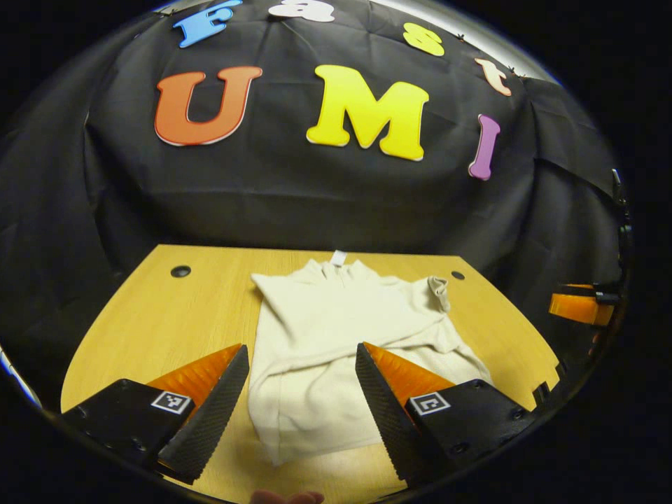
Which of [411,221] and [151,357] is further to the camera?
[411,221]

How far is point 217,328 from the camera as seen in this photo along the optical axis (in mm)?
312

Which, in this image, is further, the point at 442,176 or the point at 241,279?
the point at 442,176

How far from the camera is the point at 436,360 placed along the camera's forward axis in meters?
0.301

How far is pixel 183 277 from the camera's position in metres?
0.408

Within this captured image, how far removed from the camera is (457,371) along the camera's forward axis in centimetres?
28.2

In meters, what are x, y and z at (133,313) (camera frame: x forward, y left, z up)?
(0.272, 0.371, -0.130)

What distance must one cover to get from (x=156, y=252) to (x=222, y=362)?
56.1 cm

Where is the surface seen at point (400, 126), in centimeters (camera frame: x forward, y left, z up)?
(50.4, -18.6, 38.5)

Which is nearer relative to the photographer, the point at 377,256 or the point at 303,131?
the point at 303,131

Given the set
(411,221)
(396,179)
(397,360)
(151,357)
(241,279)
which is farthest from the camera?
(411,221)

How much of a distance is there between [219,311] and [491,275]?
112.3 centimetres

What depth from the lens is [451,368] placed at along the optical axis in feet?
0.941

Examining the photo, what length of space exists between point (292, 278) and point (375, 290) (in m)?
0.187

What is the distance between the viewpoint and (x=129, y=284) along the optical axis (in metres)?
0.331

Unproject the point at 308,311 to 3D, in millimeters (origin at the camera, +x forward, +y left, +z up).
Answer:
(364, 45, -115)

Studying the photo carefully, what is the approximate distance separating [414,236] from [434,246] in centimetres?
10.8

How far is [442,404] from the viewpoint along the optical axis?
0.203ft

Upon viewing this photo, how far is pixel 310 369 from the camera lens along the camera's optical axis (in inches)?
10.51

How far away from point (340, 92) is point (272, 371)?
67.0 centimetres

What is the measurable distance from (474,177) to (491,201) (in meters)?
0.160

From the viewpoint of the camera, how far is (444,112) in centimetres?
49.8

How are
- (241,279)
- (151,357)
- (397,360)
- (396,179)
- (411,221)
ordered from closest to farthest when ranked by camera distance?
(397,360)
(151,357)
(241,279)
(396,179)
(411,221)
